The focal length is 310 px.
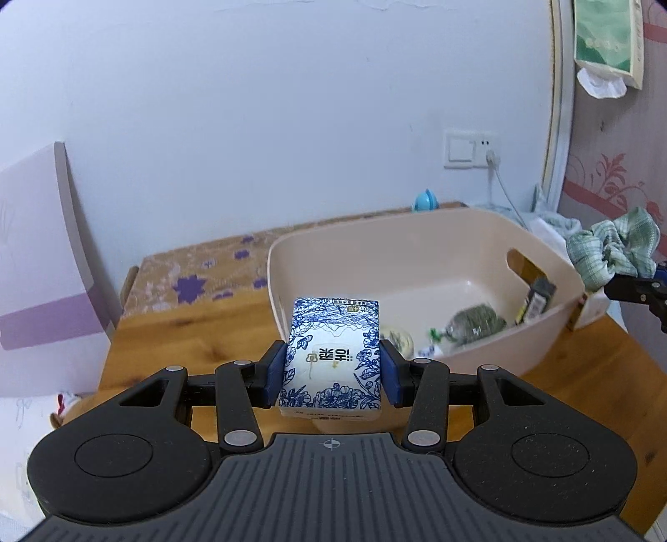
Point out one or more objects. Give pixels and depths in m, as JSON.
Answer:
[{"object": "round wooden table", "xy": [175, 334], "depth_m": 0.380}, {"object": "blue-and-white floral tissue pack", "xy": [334, 355], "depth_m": 0.135}, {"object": "dark small box", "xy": [538, 292], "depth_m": 0.239}, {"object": "steel scourer", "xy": [475, 325], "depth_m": 0.330}, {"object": "beige bin", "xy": [417, 250], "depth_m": 0.390}, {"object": "flower-patterned cloth", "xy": [200, 271], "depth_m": 0.504}]

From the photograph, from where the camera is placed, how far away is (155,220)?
538 mm

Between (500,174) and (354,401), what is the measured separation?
2.609 ft

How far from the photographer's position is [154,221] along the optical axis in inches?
21.15

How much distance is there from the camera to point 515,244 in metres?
0.344

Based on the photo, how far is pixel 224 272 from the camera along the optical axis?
500mm

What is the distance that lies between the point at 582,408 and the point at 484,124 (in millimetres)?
641

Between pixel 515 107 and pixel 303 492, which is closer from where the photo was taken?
pixel 303 492

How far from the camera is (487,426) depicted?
60mm

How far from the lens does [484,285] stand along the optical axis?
1.334ft

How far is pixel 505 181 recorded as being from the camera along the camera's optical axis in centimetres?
72.7

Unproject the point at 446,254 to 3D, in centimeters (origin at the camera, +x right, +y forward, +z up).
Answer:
(15.4, 40.4, 2.6)

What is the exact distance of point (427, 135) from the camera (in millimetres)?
604

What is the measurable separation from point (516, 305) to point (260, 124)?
50.5 cm

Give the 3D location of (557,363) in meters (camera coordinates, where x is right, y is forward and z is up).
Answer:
(0.275, 0.296, -0.110)

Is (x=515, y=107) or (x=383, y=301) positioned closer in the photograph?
(x=383, y=301)

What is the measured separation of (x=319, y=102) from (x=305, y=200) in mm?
198

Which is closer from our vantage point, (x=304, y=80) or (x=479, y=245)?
(x=479, y=245)
